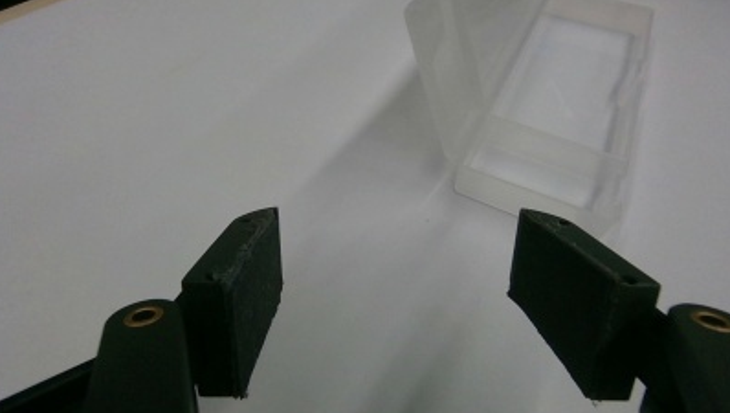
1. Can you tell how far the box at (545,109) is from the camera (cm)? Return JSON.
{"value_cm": 24.5}
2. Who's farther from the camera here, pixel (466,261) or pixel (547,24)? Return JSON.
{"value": "pixel (547,24)"}
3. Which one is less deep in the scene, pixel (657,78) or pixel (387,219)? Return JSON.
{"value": "pixel (387,219)"}
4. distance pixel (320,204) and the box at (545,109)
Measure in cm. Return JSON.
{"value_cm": 15.4}
